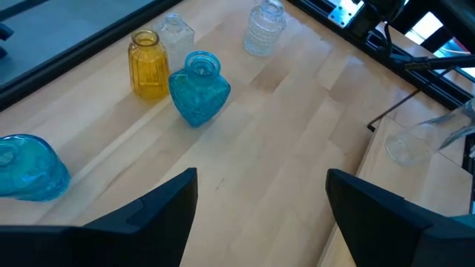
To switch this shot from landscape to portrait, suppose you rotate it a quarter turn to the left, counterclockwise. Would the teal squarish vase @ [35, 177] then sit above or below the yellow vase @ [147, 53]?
below
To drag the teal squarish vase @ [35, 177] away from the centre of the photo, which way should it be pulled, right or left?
left
